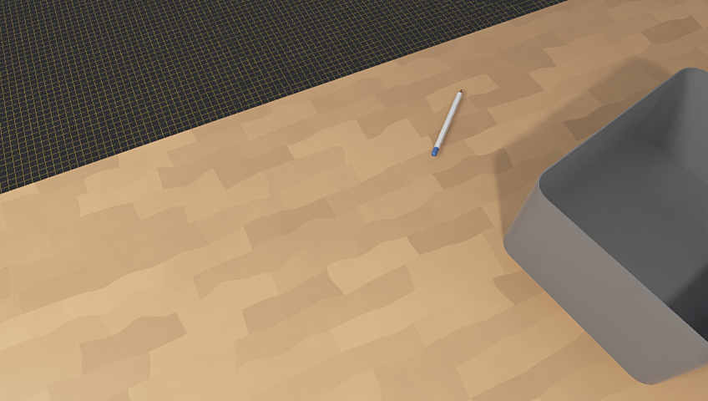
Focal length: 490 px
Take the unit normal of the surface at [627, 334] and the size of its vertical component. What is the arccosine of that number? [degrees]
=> 90 degrees.
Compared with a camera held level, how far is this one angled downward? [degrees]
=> 59 degrees.
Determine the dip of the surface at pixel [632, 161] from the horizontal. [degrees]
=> 0 degrees.
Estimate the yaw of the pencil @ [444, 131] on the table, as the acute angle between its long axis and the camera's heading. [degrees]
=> 23 degrees.
